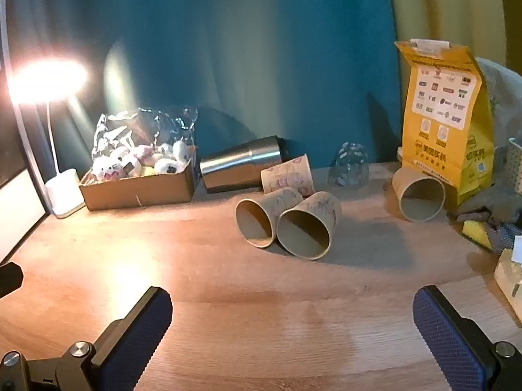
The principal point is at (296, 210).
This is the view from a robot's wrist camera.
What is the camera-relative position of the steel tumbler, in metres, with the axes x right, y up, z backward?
-0.097, 0.057, -0.518
